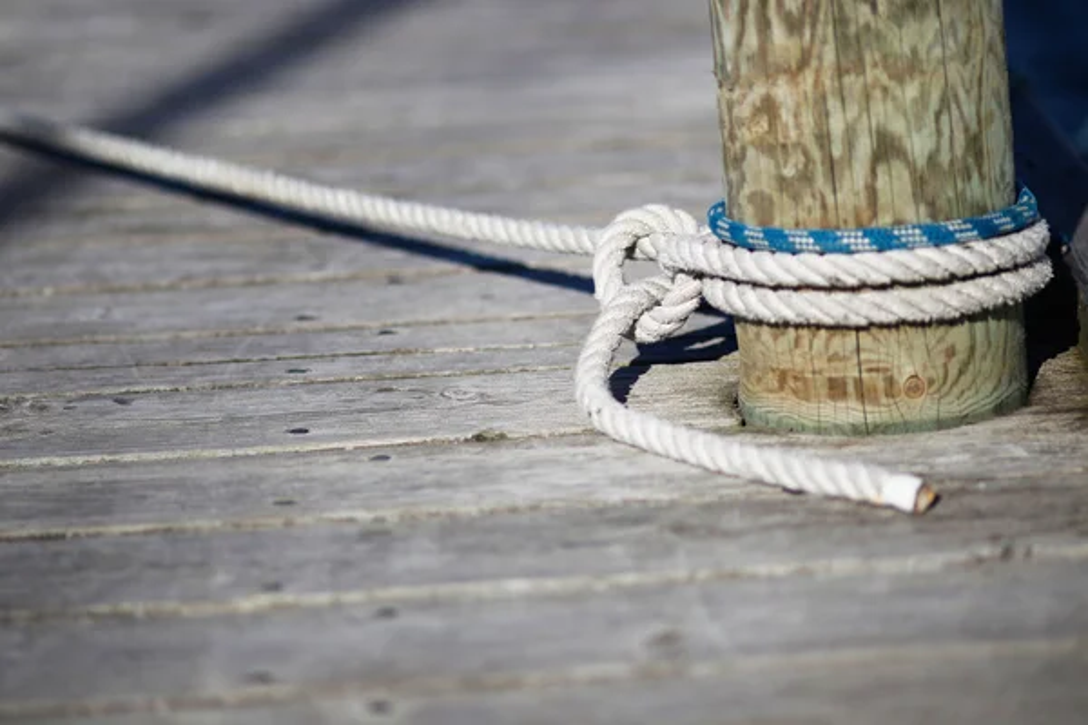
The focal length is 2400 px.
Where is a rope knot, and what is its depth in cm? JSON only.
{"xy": [660, 287], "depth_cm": 179.5}
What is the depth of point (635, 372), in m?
1.88
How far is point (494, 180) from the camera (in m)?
2.53
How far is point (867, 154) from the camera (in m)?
1.63
